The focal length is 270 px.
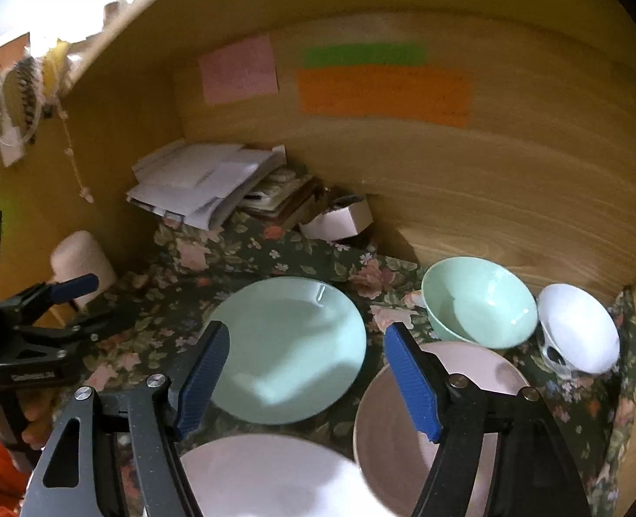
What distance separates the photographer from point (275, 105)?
325 millimetres

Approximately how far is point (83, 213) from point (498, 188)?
1.839ft

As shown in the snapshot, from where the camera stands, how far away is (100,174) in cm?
30.2

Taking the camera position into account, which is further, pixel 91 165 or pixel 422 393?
pixel 91 165

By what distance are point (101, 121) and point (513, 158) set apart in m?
0.553

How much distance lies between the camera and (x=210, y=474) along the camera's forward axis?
0.157 meters

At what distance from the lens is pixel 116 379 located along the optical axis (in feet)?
0.781

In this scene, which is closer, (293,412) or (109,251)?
(293,412)

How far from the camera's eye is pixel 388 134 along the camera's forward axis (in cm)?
28.5

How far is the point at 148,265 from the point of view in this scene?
1.232 ft

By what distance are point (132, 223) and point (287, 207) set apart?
27.9cm

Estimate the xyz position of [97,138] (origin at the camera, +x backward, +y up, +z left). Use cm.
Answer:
(-27.7, 18.4, 33.1)

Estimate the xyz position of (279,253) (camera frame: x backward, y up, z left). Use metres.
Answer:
(-0.305, 0.005, 0.044)

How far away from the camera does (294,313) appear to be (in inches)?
12.51

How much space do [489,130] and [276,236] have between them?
0.870 feet

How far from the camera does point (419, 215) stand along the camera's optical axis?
0.328 metres

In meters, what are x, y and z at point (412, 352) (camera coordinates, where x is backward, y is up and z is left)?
(-0.088, -0.033, -0.034)

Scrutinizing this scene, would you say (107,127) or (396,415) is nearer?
(396,415)

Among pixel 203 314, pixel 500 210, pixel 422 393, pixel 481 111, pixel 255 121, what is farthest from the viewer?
pixel 255 121

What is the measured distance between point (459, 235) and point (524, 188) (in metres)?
0.109

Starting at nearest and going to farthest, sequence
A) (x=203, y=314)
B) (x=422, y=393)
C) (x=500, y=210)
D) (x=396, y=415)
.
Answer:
(x=422, y=393) → (x=396, y=415) → (x=500, y=210) → (x=203, y=314)

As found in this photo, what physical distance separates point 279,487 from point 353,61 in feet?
1.385

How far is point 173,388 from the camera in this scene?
0.212 feet
